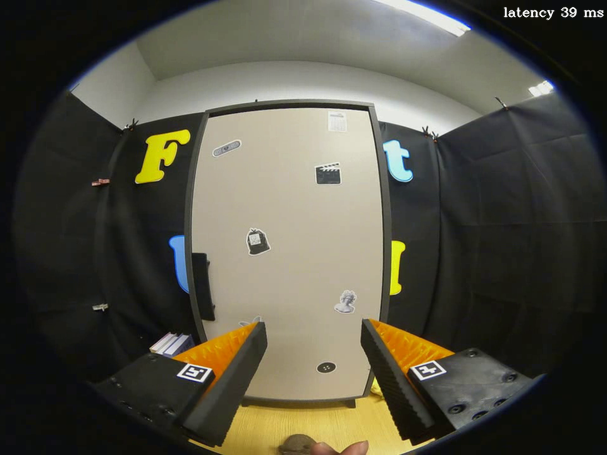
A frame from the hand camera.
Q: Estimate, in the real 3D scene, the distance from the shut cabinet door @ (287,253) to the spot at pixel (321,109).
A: Roughly 0.335 meters.
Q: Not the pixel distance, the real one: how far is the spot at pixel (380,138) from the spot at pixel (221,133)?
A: Roughly 0.317 meters.
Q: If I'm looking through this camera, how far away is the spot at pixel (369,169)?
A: Roughly 0.349 meters.
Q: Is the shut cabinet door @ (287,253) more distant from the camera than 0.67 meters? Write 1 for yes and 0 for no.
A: 0
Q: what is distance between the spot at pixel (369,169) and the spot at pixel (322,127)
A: Roughly 0.131 meters.
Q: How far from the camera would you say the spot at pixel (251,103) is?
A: Roughly 0.361 meters.
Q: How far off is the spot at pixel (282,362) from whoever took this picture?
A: Roughly 0.334 meters.
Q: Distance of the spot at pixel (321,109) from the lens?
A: Roughly 0.360 meters.
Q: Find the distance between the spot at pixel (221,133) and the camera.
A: Roughly 0.359 meters.
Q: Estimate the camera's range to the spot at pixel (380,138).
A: Roughly 0.352 meters.
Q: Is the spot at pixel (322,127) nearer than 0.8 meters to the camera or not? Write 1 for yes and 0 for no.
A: 1
